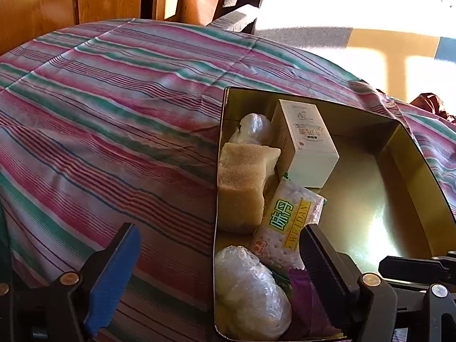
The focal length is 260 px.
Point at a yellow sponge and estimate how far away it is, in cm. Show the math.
Location: (245, 166)
Edges: (230, 232), (252, 144)
Apparent size = √((252 − 230)² + (232 − 144)²) = 91 px
Real size ≈ 8.3 cm
Distance = focal length × real size / apparent size = 260 × 8.3 / 91 = 23.7 cm
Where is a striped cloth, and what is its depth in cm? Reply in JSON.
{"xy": [93, 126], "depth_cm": 30.3}
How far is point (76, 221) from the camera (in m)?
0.21
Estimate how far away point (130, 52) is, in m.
0.46
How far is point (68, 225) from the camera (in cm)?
20.5
